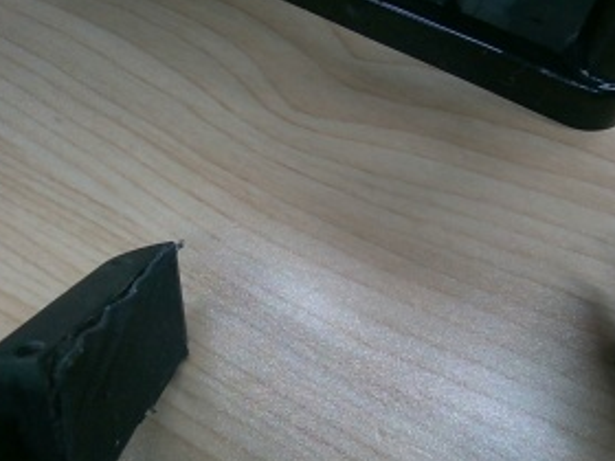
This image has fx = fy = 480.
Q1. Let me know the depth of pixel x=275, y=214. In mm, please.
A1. ~113 mm

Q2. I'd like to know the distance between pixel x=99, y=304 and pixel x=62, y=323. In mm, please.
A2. ~5 mm

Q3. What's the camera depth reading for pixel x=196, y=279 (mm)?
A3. ~107 mm

